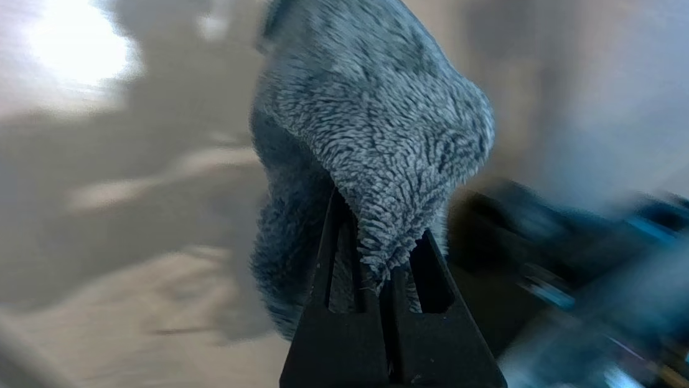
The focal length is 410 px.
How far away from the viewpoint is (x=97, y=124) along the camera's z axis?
1.249 ft

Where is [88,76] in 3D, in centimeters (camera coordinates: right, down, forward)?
(-23.4, -10.7, 36.5)

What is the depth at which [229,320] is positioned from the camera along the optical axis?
0.521 m

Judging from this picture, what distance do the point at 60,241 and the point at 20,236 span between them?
1.32 inches

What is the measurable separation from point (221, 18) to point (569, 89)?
0.482 meters

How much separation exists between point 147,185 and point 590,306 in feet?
1.503

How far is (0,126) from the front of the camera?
0.351m

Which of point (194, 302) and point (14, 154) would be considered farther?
point (194, 302)

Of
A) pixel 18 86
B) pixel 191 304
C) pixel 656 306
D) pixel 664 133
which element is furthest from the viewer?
pixel 664 133

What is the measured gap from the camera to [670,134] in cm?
69.0

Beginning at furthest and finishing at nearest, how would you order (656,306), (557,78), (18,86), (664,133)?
(664,133), (557,78), (656,306), (18,86)

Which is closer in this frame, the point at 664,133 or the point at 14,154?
the point at 14,154

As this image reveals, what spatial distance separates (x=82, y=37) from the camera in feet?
1.156

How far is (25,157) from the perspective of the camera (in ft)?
1.203

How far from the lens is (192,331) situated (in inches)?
19.86

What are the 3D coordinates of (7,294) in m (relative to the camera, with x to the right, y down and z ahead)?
(-0.348, 0.103, 0.401)

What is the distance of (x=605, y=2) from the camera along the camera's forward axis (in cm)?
54.4

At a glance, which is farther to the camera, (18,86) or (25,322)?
(25,322)

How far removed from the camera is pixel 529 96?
57.4cm

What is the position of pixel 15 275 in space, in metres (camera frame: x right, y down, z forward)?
(-0.336, 0.083, 0.398)

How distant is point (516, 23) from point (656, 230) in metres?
0.290

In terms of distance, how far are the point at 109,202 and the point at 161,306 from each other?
0.474ft

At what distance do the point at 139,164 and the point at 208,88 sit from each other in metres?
0.106
